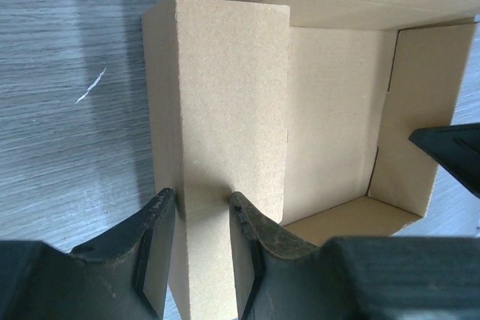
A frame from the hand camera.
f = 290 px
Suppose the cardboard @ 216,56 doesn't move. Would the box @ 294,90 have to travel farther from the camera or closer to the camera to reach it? closer
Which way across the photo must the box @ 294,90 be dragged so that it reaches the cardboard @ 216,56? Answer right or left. left
